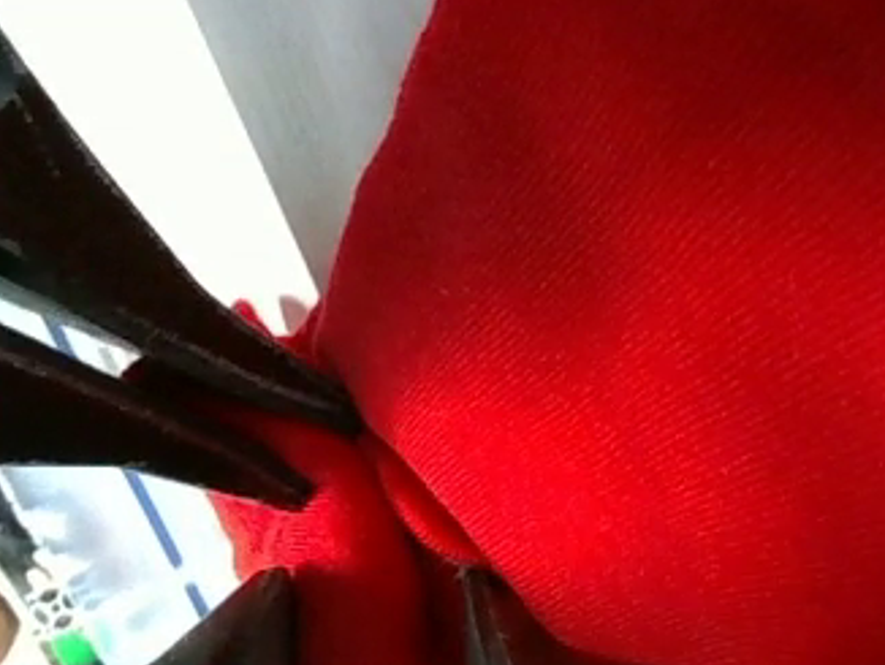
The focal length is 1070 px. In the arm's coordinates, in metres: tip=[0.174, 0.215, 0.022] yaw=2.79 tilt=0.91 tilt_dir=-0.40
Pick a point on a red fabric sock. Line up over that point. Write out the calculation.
Red fabric sock: pixel (794, 302)
Spot straight below the gripper: (377, 593)
Gap right in the picture ~ 0.039 m
Gap up in the picture ~ 0.070 m
Picture right, in the arm's axes = (cos(yaw), sin(yaw)) = (cos(2.79), sin(2.79)) = (-0.939, 0.344)
Picture up, in the arm's axes = (-sin(yaw), cos(yaw)) = (-0.344, -0.939)
Move = gap right * picture right + gap up * picture up = 0.039 * (-0.939, 0.344) + 0.070 * (-0.344, -0.939) = (-0.061, -0.052) m
Goal = tip + move = (0.174, 0.215) + (-0.061, -0.052) = (0.113, 0.163) m
Distance to move = sqrt((-0.061)**2 + (-0.052)**2) = 0.080 m
Already lined up (within 0.02 m)? 0.080 >= 0.02, so no
